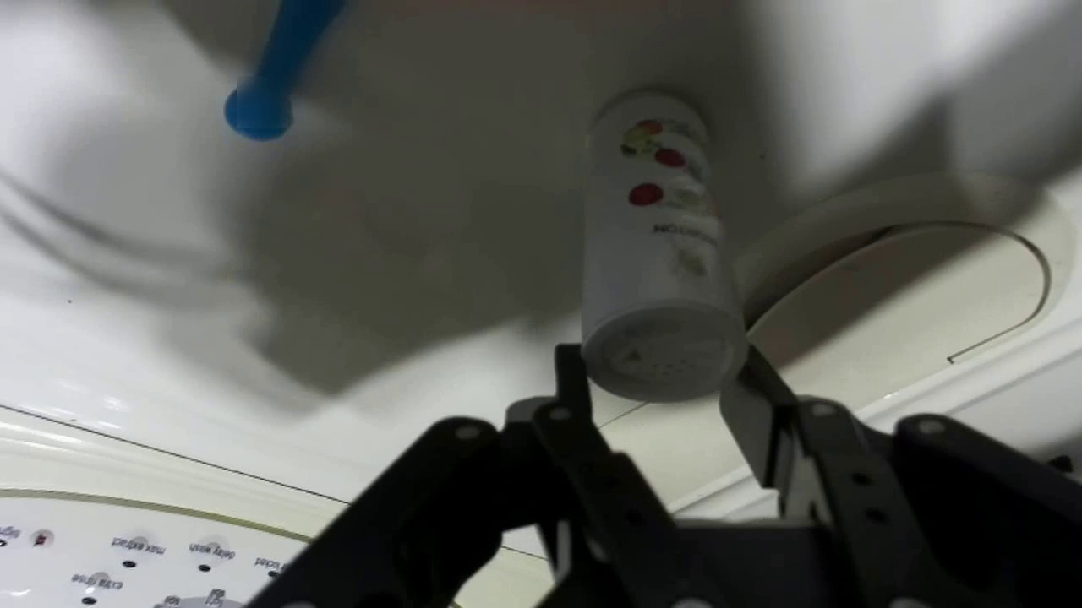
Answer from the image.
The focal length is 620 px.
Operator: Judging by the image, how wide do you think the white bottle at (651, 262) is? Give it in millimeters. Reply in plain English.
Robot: The white bottle at (651, 262) has a width of 36 mm.
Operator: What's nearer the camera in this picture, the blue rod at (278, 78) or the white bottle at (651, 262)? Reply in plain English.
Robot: Between the blue rod at (278, 78) and the white bottle at (651, 262), the lens is nearest to the white bottle.
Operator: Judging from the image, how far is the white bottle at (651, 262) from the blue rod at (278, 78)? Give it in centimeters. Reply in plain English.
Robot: As the crow flies, the white bottle at (651, 262) to the blue rod at (278, 78) is 12 cm.
